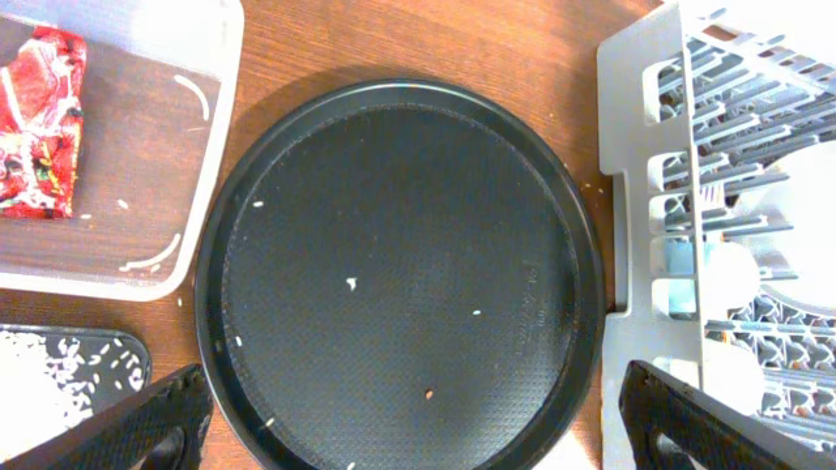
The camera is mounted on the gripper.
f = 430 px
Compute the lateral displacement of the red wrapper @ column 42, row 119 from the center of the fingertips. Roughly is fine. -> 25 centimetres to the left.
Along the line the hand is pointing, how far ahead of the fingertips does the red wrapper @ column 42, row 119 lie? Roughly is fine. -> It's 21 centimetres.
